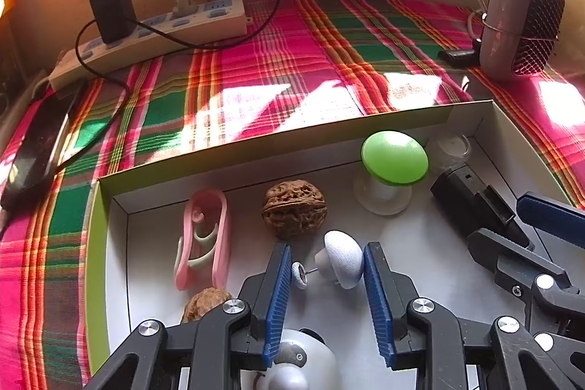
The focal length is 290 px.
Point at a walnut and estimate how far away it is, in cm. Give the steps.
Location: (295, 209)
Opposite edges: (264, 220), (324, 196)
Apparent size = sqrt((324 - 264)**2 + (220 - 196)**2) = 65 px
Actual size ~ 2.9 cm
Distance = focal length * actual size / apparent size = 290 * 2.9 / 65 = 12.9 cm
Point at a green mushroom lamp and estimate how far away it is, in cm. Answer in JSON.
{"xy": [394, 160], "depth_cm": 13.2}
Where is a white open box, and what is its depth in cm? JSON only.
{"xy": [503, 123], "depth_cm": 16.0}
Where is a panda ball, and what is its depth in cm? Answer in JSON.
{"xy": [294, 383], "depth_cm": 7.9}
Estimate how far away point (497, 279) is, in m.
0.100
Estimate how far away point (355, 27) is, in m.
0.296
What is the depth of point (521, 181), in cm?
15.5
